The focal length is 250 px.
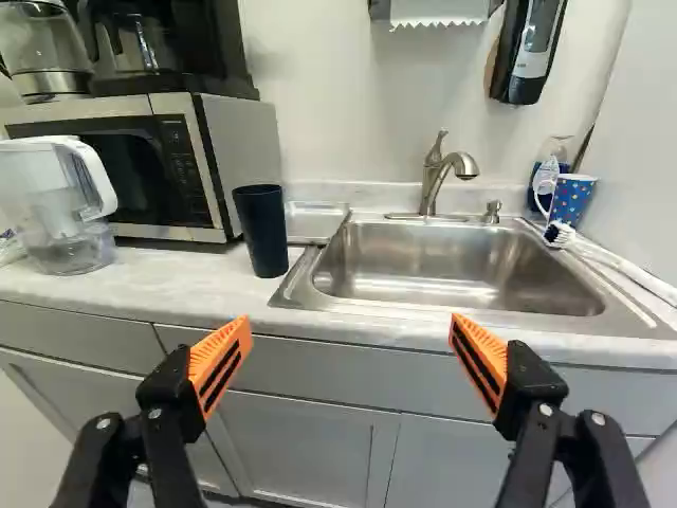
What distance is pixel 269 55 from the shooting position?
73.3 centimetres

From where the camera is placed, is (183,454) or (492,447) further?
(492,447)

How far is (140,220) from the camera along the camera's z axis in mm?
577

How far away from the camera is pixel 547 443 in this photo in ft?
0.300

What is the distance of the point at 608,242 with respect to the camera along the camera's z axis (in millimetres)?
599

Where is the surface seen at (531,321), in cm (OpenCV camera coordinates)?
(28.1, 8.3, 38.6)

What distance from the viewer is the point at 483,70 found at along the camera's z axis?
0.680 meters

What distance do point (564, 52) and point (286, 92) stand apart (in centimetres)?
77.7

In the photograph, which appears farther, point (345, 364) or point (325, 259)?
point (325, 259)

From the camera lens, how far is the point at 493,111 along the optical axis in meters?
0.722

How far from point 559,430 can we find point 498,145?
0.879 metres

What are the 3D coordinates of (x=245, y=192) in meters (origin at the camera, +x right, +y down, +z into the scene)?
(-0.197, -0.143, 0.475)

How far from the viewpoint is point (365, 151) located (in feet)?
2.708

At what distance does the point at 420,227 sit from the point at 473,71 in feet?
1.479

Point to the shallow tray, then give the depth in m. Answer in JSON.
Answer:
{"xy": [315, 221], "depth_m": 0.763}

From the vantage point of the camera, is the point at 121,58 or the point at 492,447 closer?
the point at 492,447

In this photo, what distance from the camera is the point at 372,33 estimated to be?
67.7 cm

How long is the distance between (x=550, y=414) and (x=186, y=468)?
14.1 centimetres
